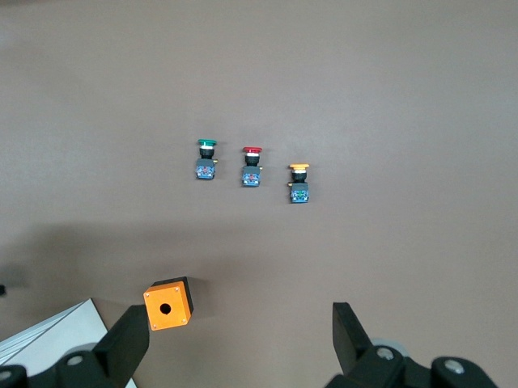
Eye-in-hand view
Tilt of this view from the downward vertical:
4 degrees
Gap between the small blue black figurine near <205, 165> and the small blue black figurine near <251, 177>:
53 mm
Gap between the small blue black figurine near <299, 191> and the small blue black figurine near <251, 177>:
57 mm
